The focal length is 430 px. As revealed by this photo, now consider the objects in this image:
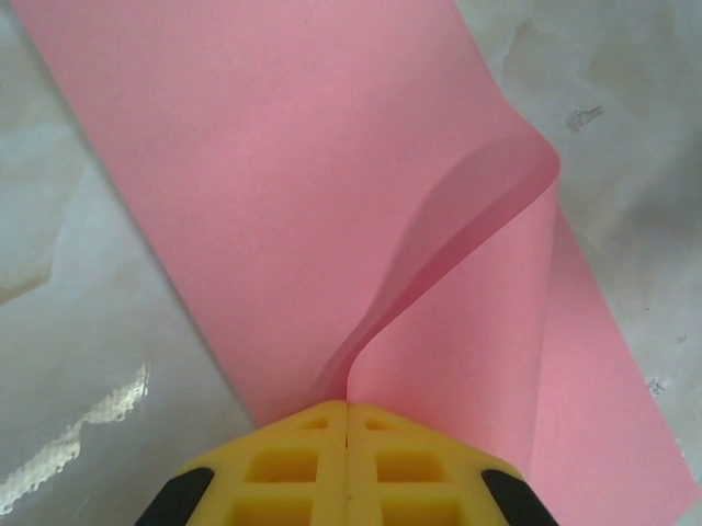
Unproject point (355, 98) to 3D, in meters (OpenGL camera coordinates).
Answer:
(0.003, 0.040, -0.102)

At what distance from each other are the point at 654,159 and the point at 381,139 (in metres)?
0.087

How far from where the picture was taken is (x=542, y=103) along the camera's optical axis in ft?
0.387

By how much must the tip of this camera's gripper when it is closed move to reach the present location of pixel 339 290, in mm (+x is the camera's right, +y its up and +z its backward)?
(-2, 29, -4)

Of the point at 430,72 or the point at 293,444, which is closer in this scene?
the point at 293,444

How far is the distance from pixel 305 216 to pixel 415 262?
0.028m

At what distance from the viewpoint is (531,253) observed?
0.110 meters

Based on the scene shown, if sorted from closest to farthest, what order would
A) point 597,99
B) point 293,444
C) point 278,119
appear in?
point 293,444 → point 278,119 → point 597,99

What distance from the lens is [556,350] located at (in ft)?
0.367

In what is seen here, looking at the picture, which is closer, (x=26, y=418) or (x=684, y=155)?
(x=26, y=418)

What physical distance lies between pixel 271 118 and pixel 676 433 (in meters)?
0.139

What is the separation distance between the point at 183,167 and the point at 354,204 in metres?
0.038

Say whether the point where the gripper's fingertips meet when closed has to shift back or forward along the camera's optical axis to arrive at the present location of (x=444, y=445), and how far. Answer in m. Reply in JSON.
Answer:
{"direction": "back", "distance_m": 0.023}

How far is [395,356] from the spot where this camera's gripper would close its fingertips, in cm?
1.8

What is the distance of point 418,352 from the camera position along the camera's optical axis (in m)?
0.100

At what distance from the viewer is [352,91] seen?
0.102 meters

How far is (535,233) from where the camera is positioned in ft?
0.366

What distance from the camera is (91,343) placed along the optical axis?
85 mm

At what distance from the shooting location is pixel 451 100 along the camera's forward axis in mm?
109

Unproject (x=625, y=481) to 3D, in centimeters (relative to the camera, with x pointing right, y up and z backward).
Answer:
(7.6, -5.8, -11.5)

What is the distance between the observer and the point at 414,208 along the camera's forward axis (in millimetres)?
104

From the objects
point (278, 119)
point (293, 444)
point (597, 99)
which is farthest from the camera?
point (597, 99)

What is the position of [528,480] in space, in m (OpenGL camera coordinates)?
(0.046, -0.054, -0.107)

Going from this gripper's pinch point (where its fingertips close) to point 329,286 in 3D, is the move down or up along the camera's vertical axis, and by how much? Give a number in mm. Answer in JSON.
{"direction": "up", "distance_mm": 30}

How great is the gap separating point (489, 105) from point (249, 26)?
63 millimetres

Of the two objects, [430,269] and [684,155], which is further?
[684,155]
